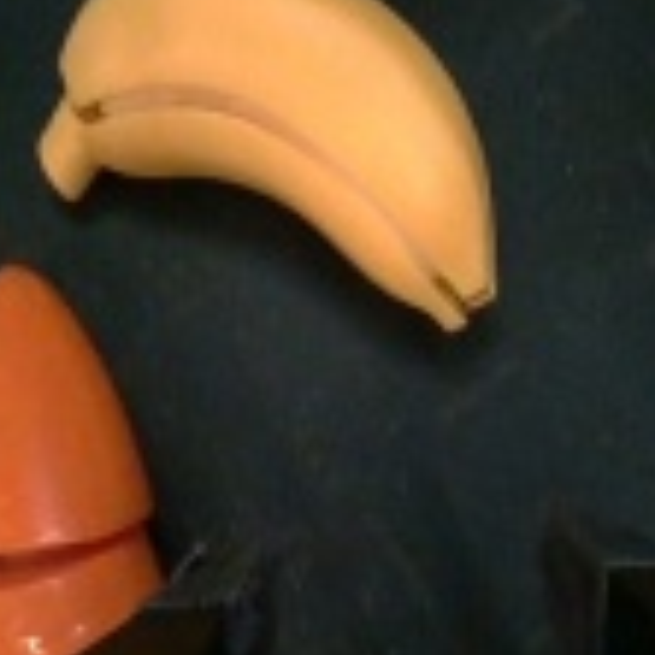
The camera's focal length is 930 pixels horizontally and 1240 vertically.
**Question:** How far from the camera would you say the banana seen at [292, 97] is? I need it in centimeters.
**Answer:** 17.0 centimeters

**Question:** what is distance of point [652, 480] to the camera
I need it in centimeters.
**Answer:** 18.2 centimeters

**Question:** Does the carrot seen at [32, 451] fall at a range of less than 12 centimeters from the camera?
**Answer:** No

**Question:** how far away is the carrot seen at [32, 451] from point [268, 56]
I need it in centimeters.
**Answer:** 6.6 centimeters

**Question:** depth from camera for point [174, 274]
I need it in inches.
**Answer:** 7.6 inches

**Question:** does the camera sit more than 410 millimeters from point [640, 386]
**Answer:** No

